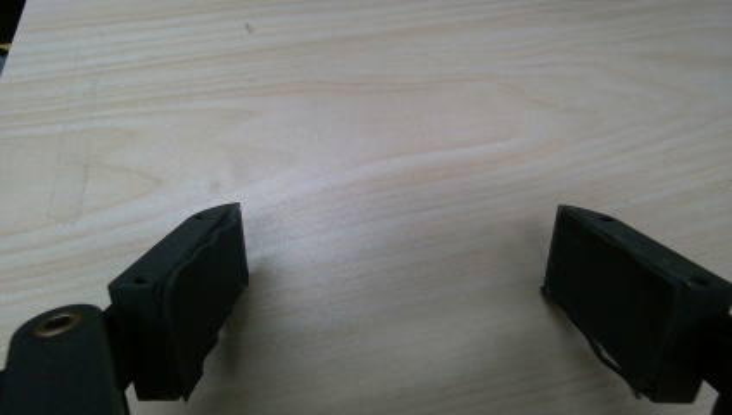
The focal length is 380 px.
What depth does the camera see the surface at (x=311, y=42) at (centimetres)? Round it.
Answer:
It's 15 cm away.
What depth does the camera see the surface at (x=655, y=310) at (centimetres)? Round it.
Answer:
It's 6 cm away.
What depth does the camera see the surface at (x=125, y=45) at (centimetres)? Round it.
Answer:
It's 15 cm away.
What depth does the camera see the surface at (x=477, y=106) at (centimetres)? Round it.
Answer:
It's 14 cm away.
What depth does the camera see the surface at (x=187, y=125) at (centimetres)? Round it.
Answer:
It's 13 cm away.
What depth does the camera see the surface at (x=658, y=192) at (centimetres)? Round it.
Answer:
It's 12 cm away.
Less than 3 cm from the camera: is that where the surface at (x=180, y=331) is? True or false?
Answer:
false
